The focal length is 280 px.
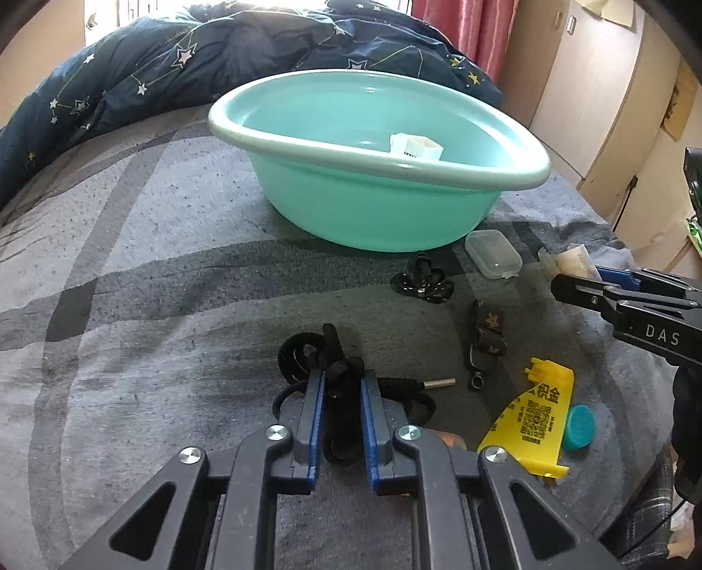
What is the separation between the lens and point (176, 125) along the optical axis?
13.83 inches

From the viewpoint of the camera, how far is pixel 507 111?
99.1 cm

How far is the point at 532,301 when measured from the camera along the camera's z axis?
19.3 centimetres

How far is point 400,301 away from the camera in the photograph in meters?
0.180

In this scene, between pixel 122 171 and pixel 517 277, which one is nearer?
pixel 517 277

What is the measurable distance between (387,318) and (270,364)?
0.074 m

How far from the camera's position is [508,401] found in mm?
143

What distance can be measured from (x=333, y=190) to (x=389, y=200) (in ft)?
0.098

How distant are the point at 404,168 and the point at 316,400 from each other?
0.317 feet

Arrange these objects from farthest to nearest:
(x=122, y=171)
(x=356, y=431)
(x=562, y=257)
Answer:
(x=122, y=171), (x=562, y=257), (x=356, y=431)

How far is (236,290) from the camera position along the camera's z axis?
0.560 ft

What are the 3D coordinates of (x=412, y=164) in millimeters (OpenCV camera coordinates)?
(26, -51, 109)

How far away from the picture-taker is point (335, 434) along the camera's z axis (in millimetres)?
114

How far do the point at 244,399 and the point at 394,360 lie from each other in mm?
85

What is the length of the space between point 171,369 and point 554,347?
0.260 m

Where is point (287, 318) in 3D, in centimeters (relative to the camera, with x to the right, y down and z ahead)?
(-3.7, 2.0, 16.2)

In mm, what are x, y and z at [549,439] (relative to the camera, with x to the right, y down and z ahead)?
(123, 91, 121)

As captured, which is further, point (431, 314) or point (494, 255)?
point (494, 255)

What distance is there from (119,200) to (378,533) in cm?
37.0

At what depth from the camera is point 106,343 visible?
0.434ft

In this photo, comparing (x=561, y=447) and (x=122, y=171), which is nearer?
(x=561, y=447)

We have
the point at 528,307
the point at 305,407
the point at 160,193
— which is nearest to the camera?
the point at 305,407

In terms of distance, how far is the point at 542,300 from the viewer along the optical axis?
7.68 inches
